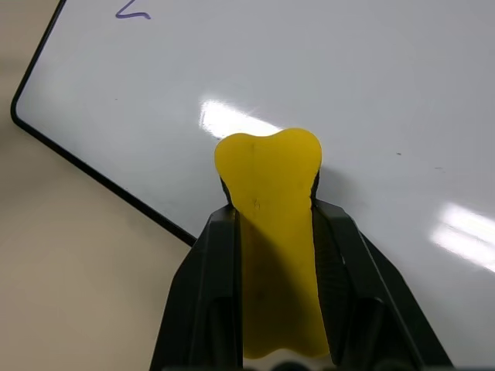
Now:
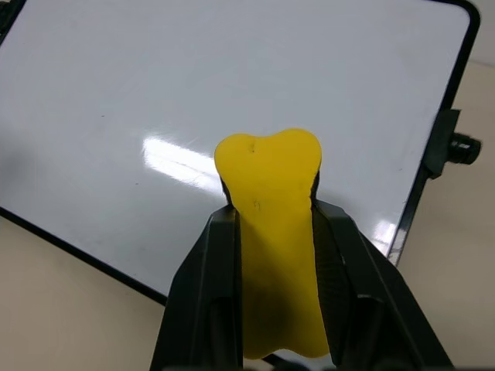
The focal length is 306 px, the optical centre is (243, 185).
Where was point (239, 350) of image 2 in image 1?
on the gripper
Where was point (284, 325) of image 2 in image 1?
moved
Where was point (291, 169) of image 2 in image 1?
moved
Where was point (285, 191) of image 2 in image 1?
moved
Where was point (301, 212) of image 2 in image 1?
moved
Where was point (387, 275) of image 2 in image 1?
on the gripper
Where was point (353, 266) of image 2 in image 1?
on the gripper
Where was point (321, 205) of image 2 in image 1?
on the gripper
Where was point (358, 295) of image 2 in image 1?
on the gripper
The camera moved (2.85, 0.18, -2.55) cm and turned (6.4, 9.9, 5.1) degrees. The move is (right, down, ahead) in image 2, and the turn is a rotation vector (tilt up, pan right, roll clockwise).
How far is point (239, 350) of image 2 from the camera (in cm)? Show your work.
Match in image 1: it moves with the camera, so can't triangulate
Depth by eye ≈ 7.0 cm
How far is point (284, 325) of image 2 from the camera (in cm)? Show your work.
Match in image 1: it moved, so can't triangulate
Depth by eye ≈ 9.1 cm
